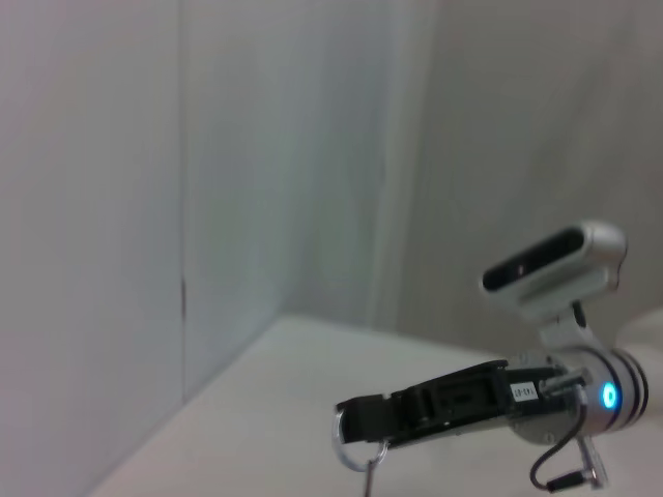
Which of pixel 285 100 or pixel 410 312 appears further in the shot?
pixel 410 312

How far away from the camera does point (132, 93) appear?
481 mm

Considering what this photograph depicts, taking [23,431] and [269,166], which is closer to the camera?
[23,431]

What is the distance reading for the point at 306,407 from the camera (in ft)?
2.326

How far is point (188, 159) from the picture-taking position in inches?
22.66

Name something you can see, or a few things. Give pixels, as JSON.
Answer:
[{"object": "ring", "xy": [351, 454]}]

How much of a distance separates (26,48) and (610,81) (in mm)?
1237

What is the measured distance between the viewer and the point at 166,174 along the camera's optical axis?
54.9 centimetres

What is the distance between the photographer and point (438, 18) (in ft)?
4.441

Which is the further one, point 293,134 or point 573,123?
point 573,123

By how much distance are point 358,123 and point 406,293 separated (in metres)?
0.616

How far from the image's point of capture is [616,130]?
4.427 feet

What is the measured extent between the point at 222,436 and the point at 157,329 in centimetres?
13.7

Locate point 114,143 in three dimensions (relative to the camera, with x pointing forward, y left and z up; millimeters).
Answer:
(475, 158, 81)

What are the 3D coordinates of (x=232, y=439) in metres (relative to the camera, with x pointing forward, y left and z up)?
(0.644, 0.094, -0.191)

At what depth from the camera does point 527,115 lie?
4.499 ft

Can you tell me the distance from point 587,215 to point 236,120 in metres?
1.011

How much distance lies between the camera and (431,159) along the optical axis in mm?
1433
